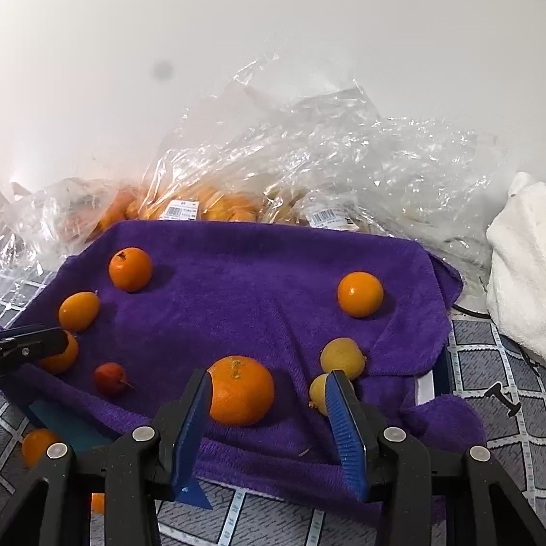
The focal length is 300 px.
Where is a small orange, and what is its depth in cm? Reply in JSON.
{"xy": [361, 293], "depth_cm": 20.7}
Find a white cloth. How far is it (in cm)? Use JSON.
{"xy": [525, 293], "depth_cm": 16.9}
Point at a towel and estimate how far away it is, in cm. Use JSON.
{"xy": [248, 289], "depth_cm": 25.5}
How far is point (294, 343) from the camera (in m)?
0.21
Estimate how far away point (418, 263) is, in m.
0.22
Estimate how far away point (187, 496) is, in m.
0.13
